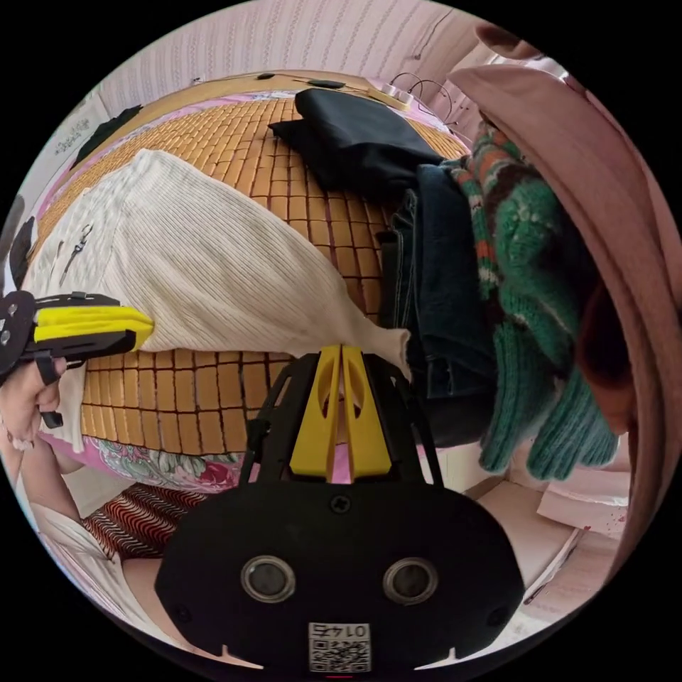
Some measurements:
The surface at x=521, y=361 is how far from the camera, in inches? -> approx. 3.7 in
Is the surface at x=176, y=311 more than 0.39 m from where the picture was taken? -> no
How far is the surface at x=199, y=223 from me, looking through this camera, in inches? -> approx. 7.3 in
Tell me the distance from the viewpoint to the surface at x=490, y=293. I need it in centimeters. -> approx. 10.6 cm
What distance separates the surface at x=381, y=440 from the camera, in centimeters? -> approx. 6.7 cm
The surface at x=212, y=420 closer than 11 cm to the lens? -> no
